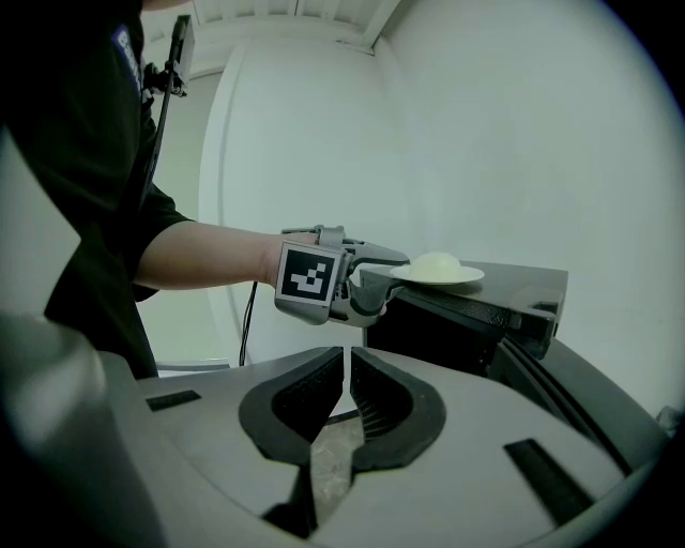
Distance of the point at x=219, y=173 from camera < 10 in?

Nope.

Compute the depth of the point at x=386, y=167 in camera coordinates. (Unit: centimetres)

The depth is 75.0 cm.

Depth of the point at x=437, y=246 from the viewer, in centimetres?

The depth is 71.4 cm.

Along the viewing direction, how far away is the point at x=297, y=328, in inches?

I'd estimate 28.2 in.

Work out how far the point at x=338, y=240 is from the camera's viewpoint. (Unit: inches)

Maybe 7.6 in.

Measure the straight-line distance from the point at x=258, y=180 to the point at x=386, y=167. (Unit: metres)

That's roughly 0.633 m.

